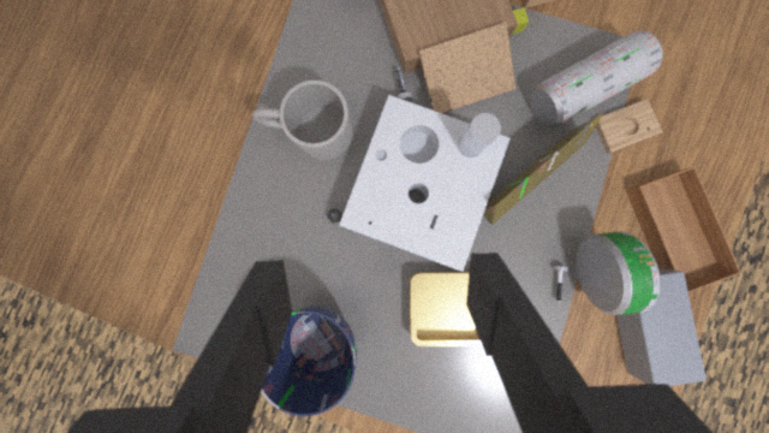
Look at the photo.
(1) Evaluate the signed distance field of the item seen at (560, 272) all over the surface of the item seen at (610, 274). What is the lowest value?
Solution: 1.2 centimeters
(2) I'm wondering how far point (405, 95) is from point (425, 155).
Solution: 7.6 centimeters
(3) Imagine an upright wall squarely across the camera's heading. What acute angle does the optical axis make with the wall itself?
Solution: 4 deg
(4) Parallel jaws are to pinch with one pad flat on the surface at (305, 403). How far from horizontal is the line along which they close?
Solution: 5 deg
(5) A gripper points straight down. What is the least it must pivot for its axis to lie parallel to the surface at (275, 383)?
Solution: 6 deg
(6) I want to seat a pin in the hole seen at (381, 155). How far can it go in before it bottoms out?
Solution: 0.6 centimeters
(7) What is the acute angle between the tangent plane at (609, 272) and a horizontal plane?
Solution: 90 deg
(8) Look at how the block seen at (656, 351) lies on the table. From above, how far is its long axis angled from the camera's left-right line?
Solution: 82 deg
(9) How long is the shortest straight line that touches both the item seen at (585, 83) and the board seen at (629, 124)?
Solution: 1.7 centimeters
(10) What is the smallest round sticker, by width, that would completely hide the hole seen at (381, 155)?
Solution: 1.3 centimeters
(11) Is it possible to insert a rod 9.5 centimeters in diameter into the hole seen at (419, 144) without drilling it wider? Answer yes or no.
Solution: No
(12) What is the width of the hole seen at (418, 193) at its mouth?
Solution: 2.3 centimeters
